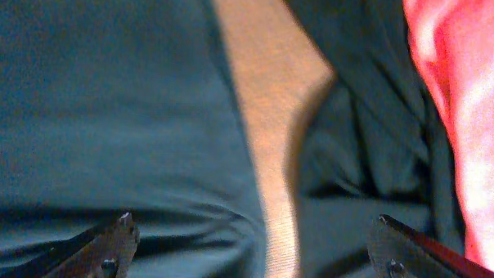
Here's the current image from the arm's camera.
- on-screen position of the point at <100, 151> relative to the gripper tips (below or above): above
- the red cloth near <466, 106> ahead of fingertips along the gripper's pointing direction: 0.10 m
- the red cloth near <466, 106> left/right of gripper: right
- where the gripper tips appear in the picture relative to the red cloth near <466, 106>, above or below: below
